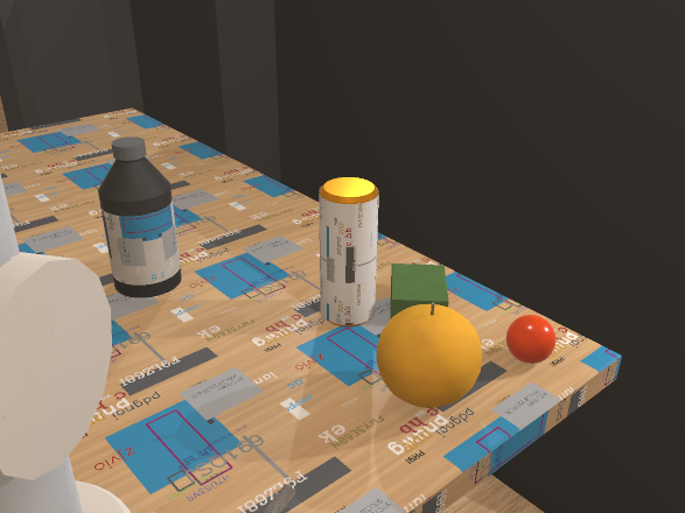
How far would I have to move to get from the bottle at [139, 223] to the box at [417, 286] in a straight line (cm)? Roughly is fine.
~27 cm
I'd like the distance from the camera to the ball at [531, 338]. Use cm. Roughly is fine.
~60 cm
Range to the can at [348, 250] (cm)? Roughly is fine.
~63 cm
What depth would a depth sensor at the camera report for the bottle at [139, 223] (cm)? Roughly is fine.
~68 cm
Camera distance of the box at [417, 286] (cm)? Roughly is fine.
~69 cm
